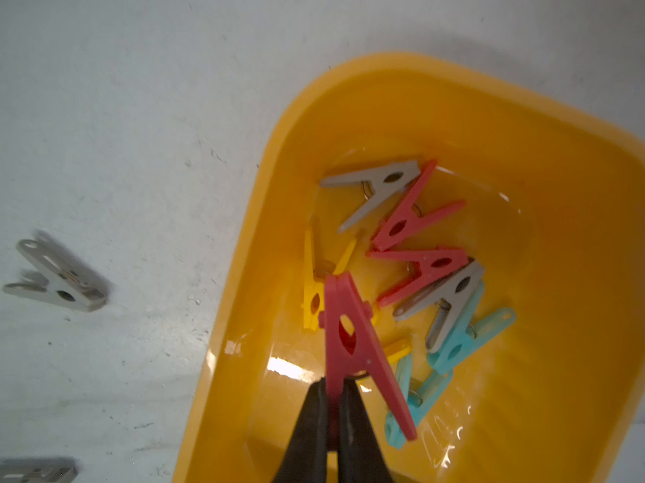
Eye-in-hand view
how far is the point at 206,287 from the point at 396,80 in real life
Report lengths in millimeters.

149 mm

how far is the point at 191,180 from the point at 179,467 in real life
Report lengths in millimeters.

134 mm

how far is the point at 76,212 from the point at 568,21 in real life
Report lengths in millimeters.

313 mm

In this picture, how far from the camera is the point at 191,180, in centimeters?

16.9 cm

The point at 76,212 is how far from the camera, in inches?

6.9 in

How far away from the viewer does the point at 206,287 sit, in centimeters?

17.4 cm

